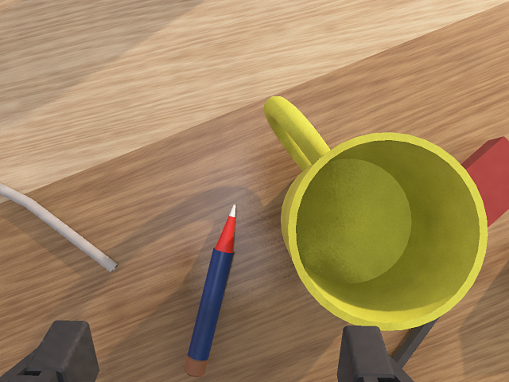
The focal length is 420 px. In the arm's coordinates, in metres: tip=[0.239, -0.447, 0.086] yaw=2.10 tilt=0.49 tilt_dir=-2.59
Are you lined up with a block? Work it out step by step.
Block: at (491, 176)
Going straight down, the gripper lands at: (245, 261)
Error right in the picture ≈ 0.132 m
Error up in the picture ≈ 0.049 m
Picture right, in the arm's axes = (cos(yaw), sin(yaw)) = (cos(2.10), sin(2.10)) = (-0.505, 0.863)
Picture up, in the arm's axes = (-sin(yaw), cos(yaw)) = (-0.863, -0.505)
Move = error right × picture right + error up × picture up = 0.132 × (-0.505, 0.863) + 0.049 × (-0.863, -0.505) = (-0.109, 0.089) m
New position = tip + move = (0.239, -0.447) + (-0.109, 0.089) = (0.130, -0.358) m
Distance to move = √((-0.109)² + 0.089²) = 0.141 m
Lined up (within 0.02 m)? 0.141 ≥ 0.02, so no
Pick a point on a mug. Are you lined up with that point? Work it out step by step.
Mug: at (378, 224)
Going straight down, the gripper lands at: (245, 261)
Error right in the picture ≈ 0.075 m
Error up in the picture ≈ 0.022 m
Picture right, in the arm's axes = (cos(yaw), sin(yaw)) = (cos(2.10), sin(2.10)) = (-0.505, 0.863)
Picture up, in the arm's axes = (-sin(yaw), cos(yaw)) = (-0.863, -0.505)
Move = error right × picture right + error up × picture up = 0.075 × (-0.505, 0.863) + 0.022 × (-0.863, -0.505) = (-0.057, 0.054) m
New position = tip + move = (0.239, -0.447) + (-0.057, 0.054) = (0.182, -0.393) m
Distance to move = √((-0.057)² + 0.054²) = 0.079 m
Lined up (within 0.02 m)? 0.079 ≥ 0.02, so no
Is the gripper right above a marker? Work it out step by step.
Marker: at (211, 301)
Going straight down, the gripper lands at: (245, 261)
Error right in the picture ≈ -0.018 m
Error up in the picture ≈ -0.021 m
Picture right, in the arm's axes = (cos(yaw), sin(yaw)) = (cos(2.10), sin(2.10)) = (-0.505, 0.863)
Picture up, in the arm's axes = (-sin(yaw), cos(yaw)) = (-0.863, -0.505)
Move = error right × picture right + error up × picture up = -0.018 × (-0.505, 0.863) + (-0.021) × (-0.863, -0.505) = (0.027, -0.005) m
New position = tip + move = (0.239, -0.447) + (0.027, -0.005) = (0.266, -0.452) m
Distance to move = √(0.027² + (-0.005)²) = 0.027 m
Lined up (within 0.02 m)? 0.027 ≥ 0.02, so no
